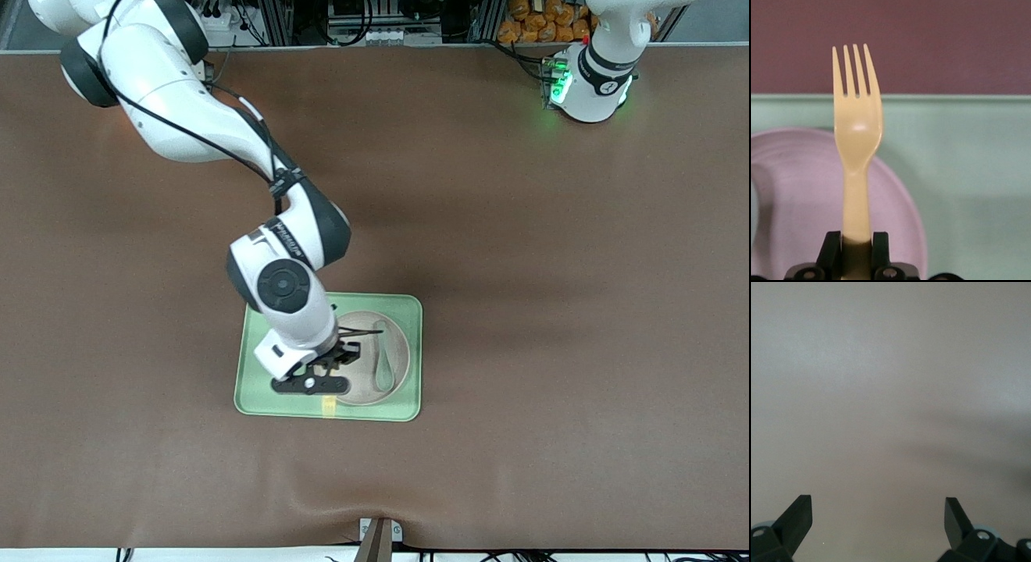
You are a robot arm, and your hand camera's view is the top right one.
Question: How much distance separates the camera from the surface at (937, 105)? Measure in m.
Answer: Its depth is about 0.252 meters.

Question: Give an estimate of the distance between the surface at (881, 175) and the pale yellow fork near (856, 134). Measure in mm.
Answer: Straight line: 95 millimeters.

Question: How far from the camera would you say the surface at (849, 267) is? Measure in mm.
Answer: It's 141 millimeters away.

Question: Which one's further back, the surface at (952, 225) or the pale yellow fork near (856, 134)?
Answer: The surface at (952, 225) is farther.

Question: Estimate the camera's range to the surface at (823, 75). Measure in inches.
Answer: Roughly 10.0 inches from the viewpoint.

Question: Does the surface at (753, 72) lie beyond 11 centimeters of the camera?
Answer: Yes

